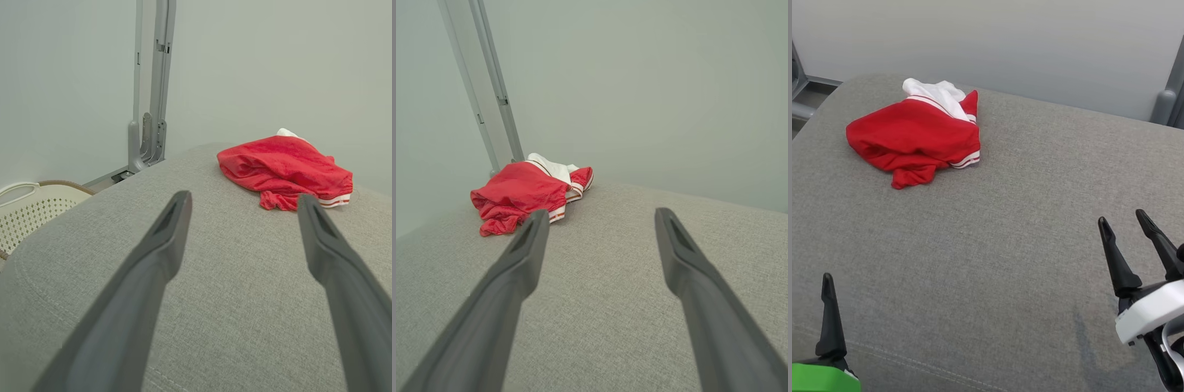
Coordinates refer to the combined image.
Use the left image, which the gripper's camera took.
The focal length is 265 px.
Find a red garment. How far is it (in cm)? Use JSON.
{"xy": [285, 170], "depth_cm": 38.3}
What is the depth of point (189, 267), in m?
0.271
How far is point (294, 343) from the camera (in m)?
0.226
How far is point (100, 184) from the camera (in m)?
0.864
